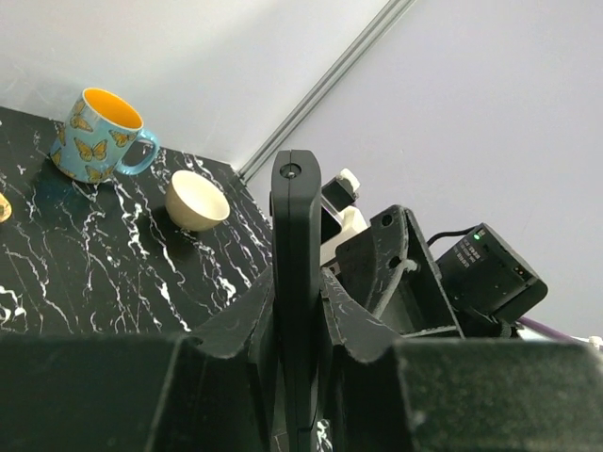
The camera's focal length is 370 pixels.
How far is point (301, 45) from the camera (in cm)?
77.4
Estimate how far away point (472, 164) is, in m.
0.739
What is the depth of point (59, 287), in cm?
40.7
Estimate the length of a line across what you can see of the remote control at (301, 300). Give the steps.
Physical size: about 1.2 cm
Opposite edges: (275, 300), (317, 300)
Size in the image = 317 - 275 = 42 px
